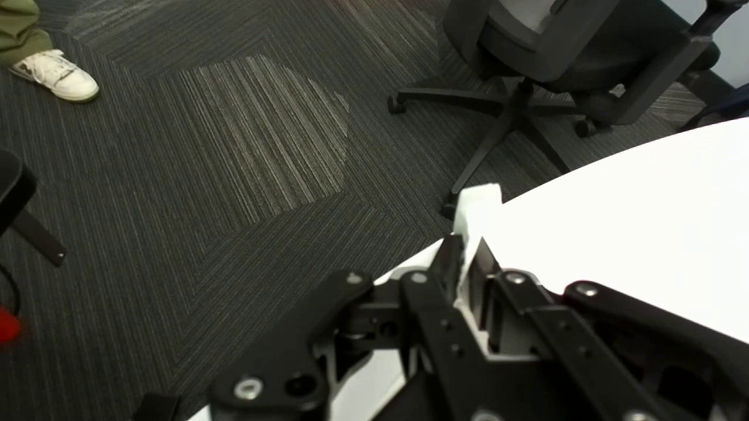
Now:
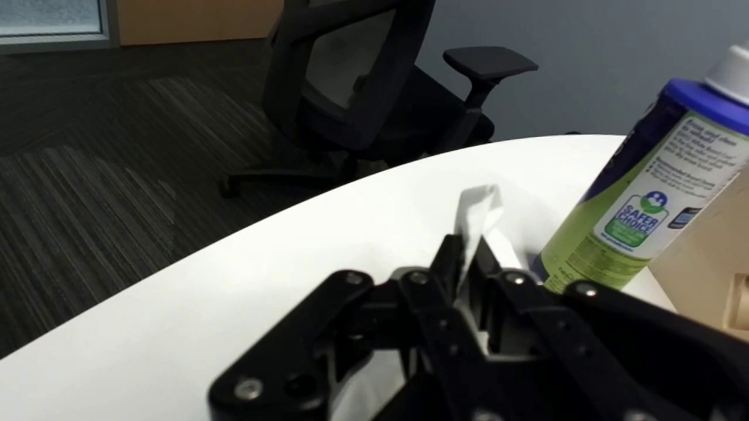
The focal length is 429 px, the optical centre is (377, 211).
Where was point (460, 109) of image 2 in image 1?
[683, 36]
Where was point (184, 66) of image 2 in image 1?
out of view
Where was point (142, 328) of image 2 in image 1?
hidden
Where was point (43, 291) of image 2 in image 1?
[248, 186]
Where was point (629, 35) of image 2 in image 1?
out of view
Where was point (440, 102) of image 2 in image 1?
[653, 22]
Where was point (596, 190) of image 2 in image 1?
out of view
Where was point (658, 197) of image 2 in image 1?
out of view
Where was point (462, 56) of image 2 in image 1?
out of view
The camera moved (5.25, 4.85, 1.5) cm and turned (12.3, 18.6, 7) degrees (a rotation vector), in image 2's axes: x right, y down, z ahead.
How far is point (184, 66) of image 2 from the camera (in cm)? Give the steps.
Match in image 1: out of view, so can't triangulate
Depth by eye ≈ 184.1 cm
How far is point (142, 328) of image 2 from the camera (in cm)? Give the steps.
Match in image 1: hidden, so can't triangulate
Depth by eye ≈ 18.3 cm
